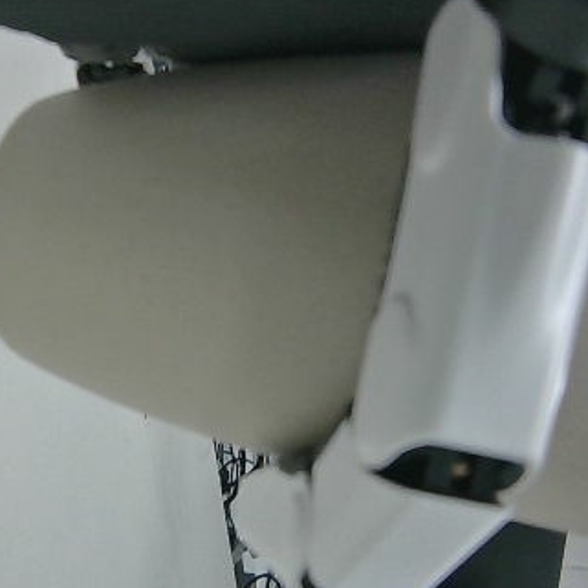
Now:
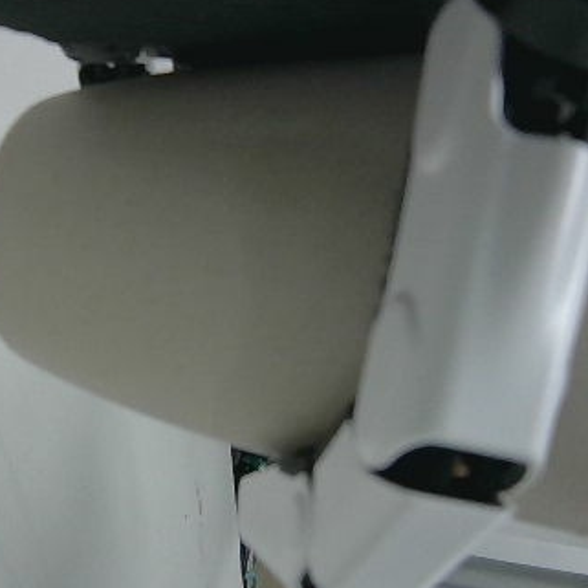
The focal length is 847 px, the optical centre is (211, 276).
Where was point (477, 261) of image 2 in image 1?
moved
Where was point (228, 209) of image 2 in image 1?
moved
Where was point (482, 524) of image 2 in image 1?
on the gripper
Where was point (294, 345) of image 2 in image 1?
moved
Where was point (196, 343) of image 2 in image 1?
moved
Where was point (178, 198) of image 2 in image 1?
moved
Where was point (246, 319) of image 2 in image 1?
moved
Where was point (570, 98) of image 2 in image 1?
on the gripper
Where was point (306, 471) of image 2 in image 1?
on the gripper
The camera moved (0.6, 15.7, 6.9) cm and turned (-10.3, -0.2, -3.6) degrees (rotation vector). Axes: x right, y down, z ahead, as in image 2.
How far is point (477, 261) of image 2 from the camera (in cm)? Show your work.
Same point in image 1: it moved, so can't triangulate
Depth: about 7.6 cm
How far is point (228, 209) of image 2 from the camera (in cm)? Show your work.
Same point in image 1: it moved, so can't triangulate
Depth: about 11.1 cm
